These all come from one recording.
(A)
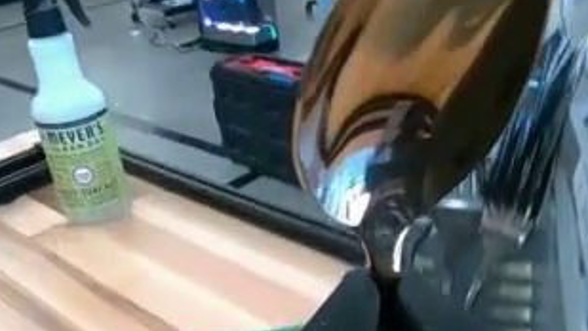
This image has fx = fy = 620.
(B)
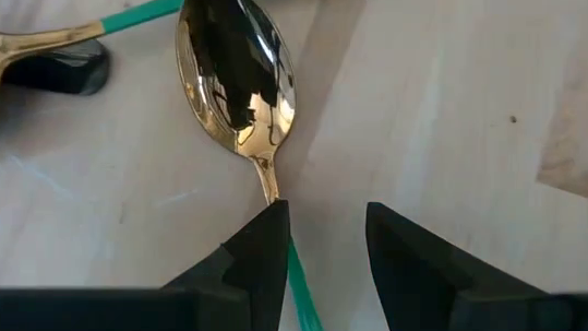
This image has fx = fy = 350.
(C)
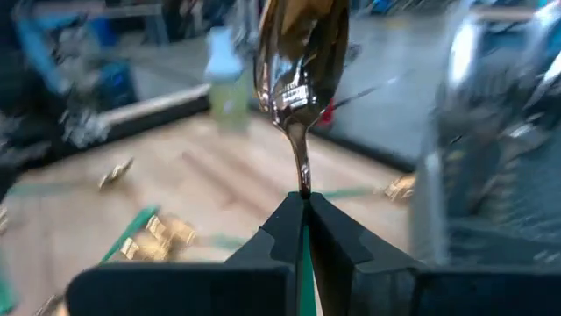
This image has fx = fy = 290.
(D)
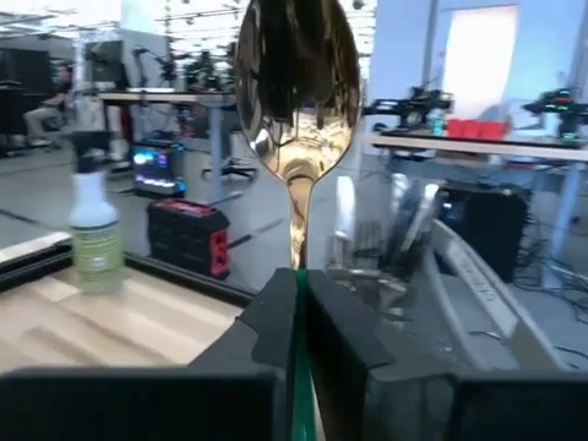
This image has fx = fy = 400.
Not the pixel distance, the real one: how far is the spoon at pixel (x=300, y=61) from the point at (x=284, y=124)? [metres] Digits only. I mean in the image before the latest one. 0.022
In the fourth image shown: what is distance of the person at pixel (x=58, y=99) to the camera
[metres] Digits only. 4.590
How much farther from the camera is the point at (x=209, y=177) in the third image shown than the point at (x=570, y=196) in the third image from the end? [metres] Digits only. 0.334
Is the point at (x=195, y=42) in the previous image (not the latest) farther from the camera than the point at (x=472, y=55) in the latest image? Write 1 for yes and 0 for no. 1
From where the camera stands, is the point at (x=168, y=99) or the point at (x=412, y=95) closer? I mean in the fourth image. point at (x=412, y=95)
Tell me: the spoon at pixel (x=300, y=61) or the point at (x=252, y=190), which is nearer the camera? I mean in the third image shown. spoon at pixel (x=300, y=61)
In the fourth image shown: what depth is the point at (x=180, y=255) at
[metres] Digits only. 2.118
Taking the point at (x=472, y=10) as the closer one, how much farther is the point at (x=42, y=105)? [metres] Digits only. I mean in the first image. 0.497
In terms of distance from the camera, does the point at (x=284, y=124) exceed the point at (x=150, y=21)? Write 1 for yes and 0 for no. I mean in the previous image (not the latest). 0
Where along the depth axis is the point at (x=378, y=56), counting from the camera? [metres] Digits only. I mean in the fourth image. 3.831
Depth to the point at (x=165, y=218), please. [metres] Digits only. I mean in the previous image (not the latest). 0.374
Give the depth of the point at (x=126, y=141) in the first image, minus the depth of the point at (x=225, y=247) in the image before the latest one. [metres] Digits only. 2.360
